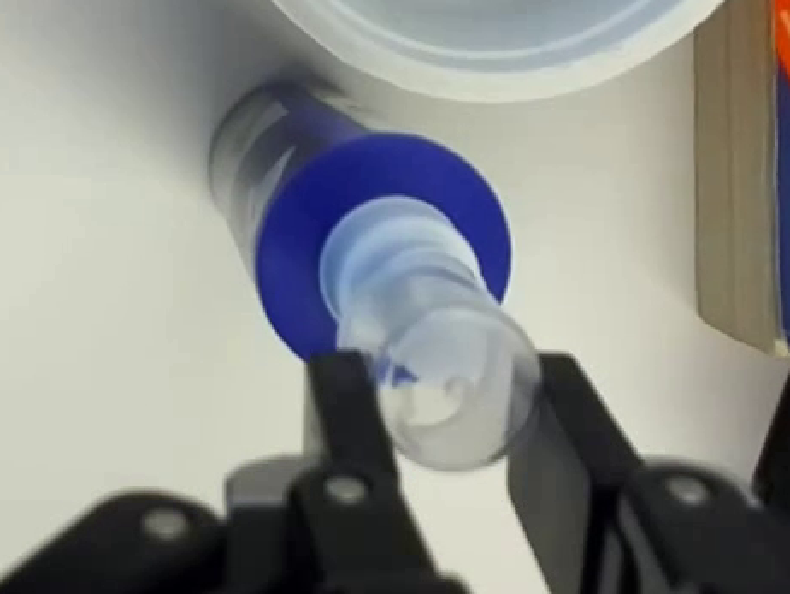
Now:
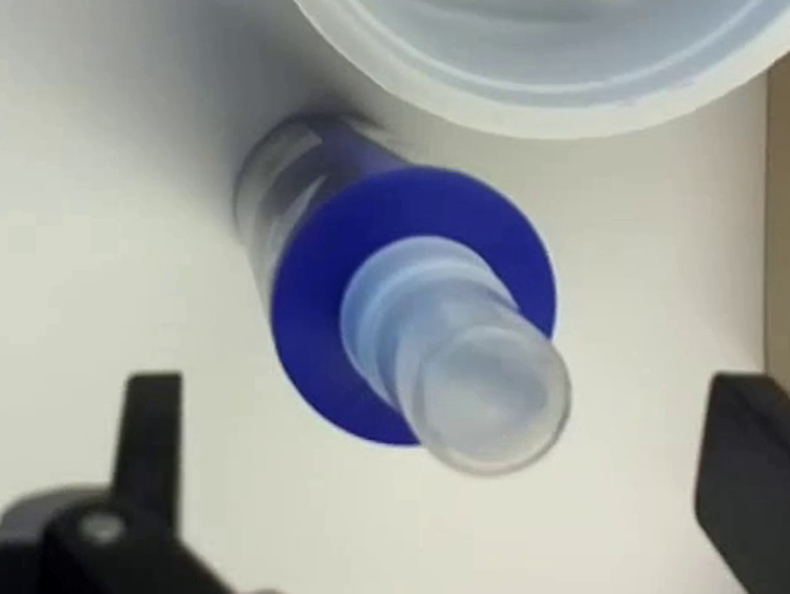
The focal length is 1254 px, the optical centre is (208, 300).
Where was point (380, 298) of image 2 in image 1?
[355, 256]
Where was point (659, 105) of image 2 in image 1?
[593, 68]
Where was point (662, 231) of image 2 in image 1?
[601, 184]
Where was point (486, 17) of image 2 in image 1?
out of view
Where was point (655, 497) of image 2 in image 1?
hidden
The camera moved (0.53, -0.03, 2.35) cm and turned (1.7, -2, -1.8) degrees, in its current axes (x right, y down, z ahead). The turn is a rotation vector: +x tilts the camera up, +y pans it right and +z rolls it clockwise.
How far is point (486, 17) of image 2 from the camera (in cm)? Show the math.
Same point in image 1: out of view, so can't triangulate
Depth by eye ≈ 33.4 cm
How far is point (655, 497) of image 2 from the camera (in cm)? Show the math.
Same point in image 1: hidden, so can't triangulate
Depth by eye ≈ 38.0 cm
